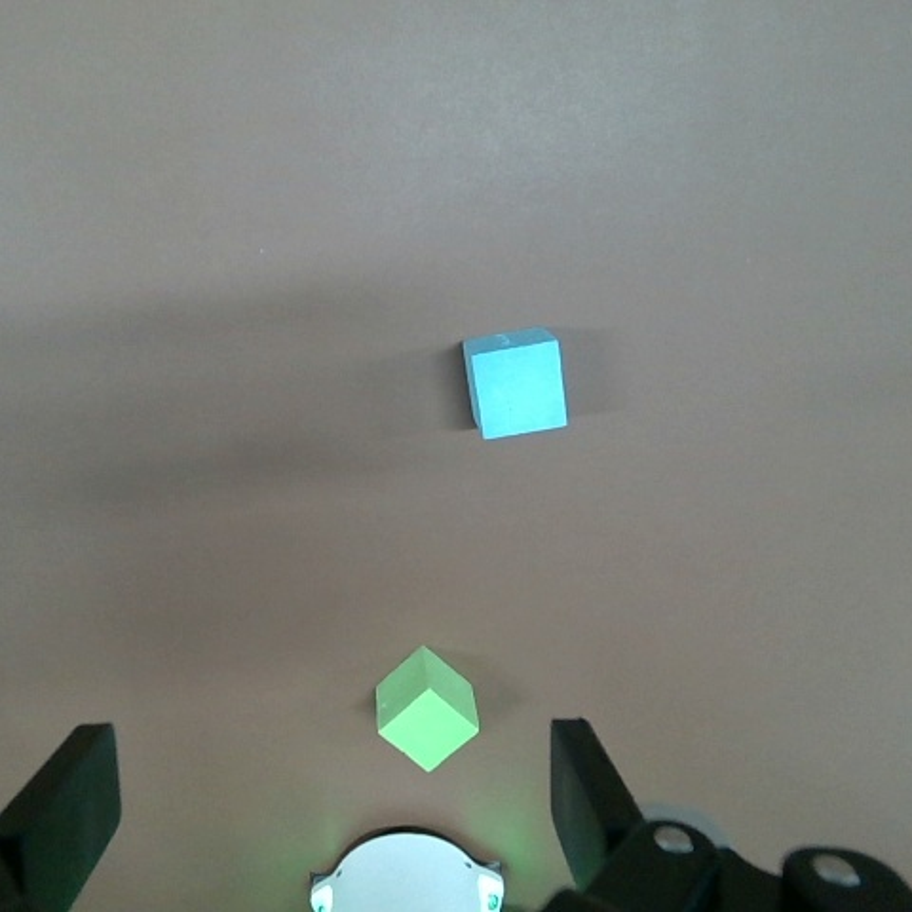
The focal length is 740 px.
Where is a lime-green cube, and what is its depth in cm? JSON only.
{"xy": [426, 707], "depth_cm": 58.4}
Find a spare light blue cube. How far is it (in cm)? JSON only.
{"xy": [515, 382], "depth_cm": 49.3}
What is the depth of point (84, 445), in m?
0.571
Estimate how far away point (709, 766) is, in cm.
67.3
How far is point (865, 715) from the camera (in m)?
0.654
